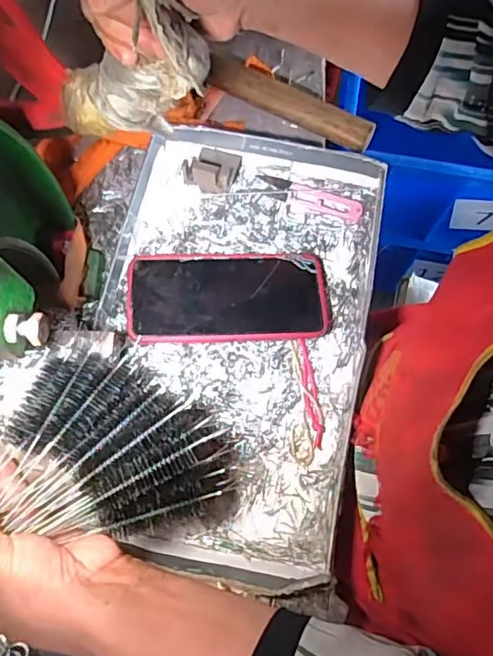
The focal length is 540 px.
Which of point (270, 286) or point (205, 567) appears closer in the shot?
point (205, 567)

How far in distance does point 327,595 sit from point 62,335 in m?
0.269

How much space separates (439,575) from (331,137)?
378mm

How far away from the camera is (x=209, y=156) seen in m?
0.500

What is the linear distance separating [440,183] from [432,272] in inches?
12.40

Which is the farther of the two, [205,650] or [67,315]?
[67,315]

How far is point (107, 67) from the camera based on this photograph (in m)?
0.331

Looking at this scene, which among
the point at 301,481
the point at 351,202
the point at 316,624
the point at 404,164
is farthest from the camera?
the point at 404,164

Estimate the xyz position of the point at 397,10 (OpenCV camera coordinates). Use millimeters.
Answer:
(90, -189, 314)

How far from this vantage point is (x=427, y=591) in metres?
0.320

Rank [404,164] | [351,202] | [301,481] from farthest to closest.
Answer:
[404,164], [351,202], [301,481]

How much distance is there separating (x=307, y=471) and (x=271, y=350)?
0.101 meters

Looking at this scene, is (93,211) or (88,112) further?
(93,211)

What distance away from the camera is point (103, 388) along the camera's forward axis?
0.340m

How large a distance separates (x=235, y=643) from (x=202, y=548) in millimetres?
117

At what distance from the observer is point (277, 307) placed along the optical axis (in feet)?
1.453

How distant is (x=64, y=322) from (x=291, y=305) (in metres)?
0.177

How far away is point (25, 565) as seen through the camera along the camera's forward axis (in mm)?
276

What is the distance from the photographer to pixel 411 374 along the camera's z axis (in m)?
0.351

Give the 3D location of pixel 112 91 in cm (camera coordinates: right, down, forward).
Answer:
(-8.4, -14.8, 33.7)

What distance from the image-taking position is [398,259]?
3.497 feet

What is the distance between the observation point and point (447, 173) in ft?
2.414

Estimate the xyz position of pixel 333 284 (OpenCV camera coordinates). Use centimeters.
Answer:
(7.7, -3.8, 47.1)
